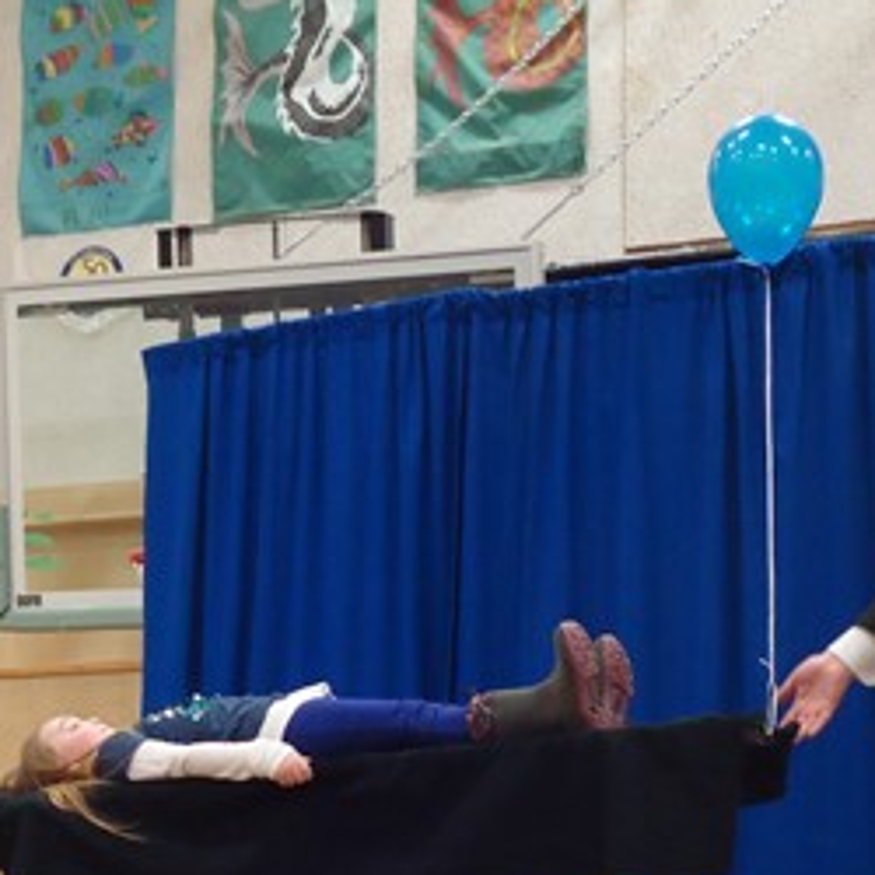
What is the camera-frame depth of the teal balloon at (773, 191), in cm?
517.2
